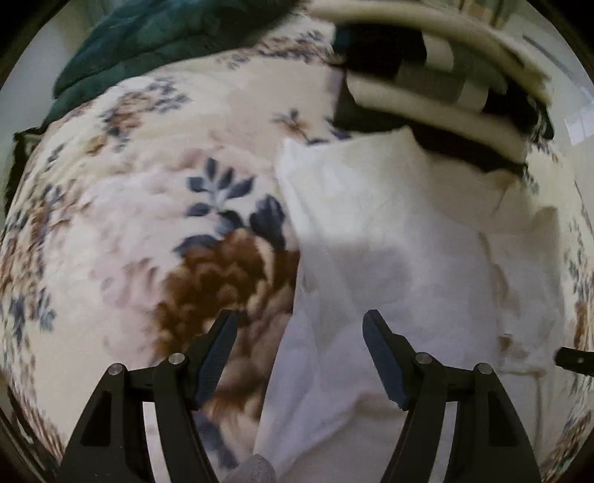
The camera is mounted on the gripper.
[request] Where in the image do you see a white garment, and how far from the camera (in cm)?
[reply] (408,260), 19.6 centimetres
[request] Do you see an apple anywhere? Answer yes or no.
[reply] No
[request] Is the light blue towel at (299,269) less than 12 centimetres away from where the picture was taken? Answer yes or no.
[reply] Not found
[request] Distance, the spot at pixel (353,361) to the spot at pixel (105,227)? In cm, please. Just the number.
[reply] 29.4
[request] How far away from the viewer does the spot at pixel (424,191) sit? In cm, please. Just the number.
[reply] 22.2
